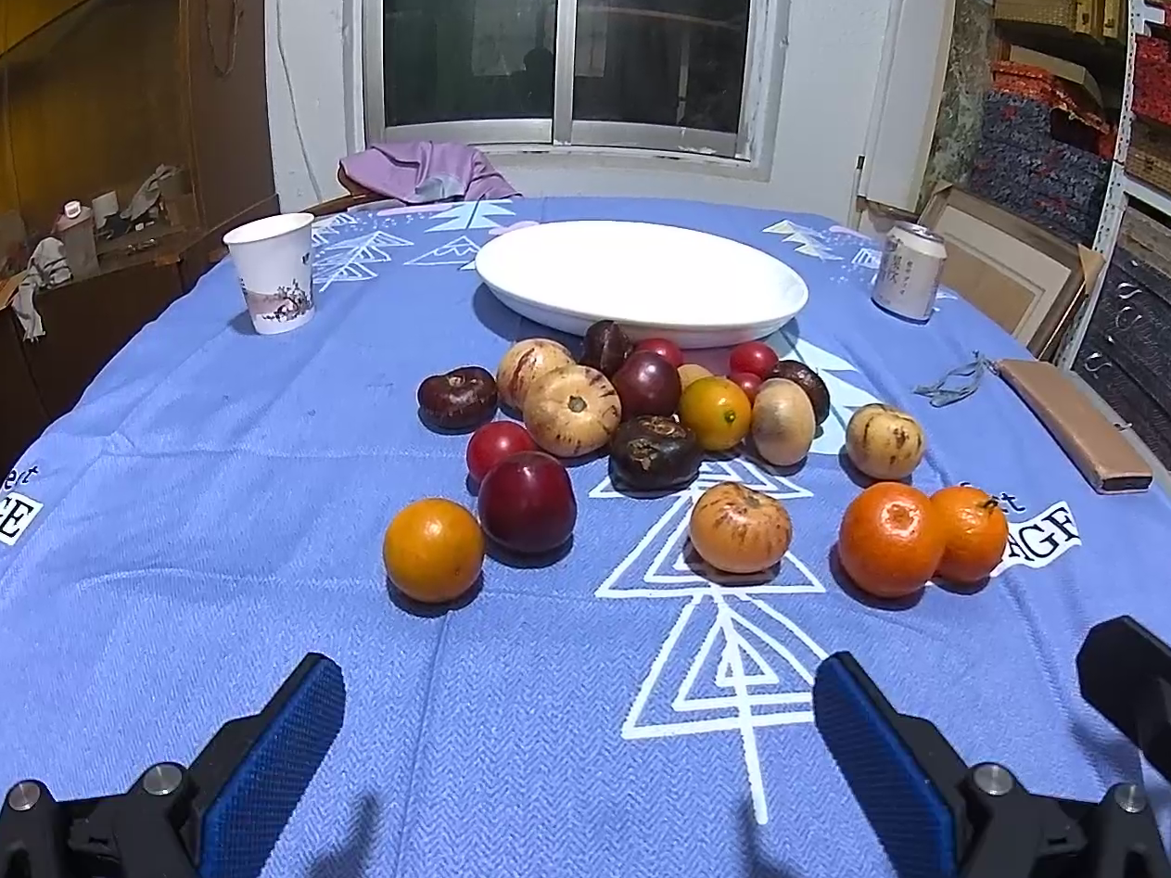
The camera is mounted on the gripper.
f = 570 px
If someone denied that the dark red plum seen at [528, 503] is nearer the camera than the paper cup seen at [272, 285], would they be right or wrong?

Wrong.

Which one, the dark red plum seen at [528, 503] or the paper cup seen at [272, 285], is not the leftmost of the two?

The dark red plum.

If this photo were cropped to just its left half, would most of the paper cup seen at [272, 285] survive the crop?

Yes.

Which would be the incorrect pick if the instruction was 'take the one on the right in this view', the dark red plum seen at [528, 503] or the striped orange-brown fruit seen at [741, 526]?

The dark red plum.

